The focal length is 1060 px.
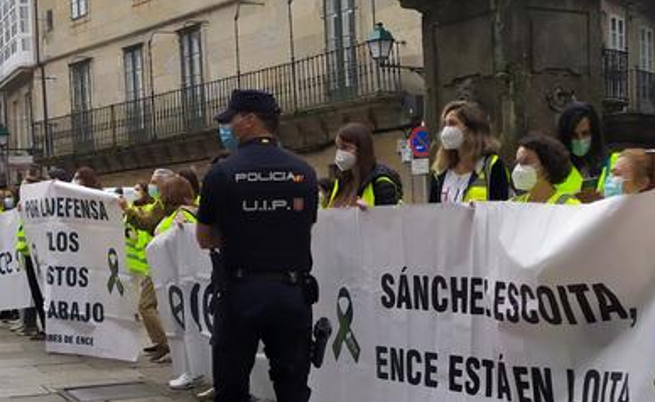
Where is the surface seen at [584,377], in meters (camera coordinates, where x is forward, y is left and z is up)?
(4.36, -1.05, -0.72)

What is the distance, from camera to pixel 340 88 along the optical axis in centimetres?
2431

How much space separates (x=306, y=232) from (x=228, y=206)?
37cm

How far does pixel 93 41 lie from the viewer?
3384cm

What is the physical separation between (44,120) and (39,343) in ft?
85.9

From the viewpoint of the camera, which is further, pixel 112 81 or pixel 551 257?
pixel 112 81

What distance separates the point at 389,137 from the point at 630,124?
7.33 metres

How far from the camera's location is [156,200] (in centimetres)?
967

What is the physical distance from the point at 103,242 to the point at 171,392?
1991 millimetres

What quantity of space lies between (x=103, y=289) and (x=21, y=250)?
242cm

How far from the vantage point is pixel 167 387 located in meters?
8.06

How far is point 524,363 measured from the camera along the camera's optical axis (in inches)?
185

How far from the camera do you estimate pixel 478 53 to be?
7671 millimetres

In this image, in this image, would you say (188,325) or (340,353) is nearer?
(340,353)

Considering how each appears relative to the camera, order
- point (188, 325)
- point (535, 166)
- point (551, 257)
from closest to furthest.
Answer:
point (551, 257), point (535, 166), point (188, 325)

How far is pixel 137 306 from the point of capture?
30.6 feet

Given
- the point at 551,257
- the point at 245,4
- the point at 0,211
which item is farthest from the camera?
the point at 245,4

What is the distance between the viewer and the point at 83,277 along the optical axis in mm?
9448

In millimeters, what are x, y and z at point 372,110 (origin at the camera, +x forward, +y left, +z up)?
(23195, -977, 1977)

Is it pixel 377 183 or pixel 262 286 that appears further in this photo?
pixel 377 183

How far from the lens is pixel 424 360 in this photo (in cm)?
533

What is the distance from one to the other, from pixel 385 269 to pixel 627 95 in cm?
2254

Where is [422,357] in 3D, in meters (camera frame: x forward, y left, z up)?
(5.34, -0.48, -0.78)
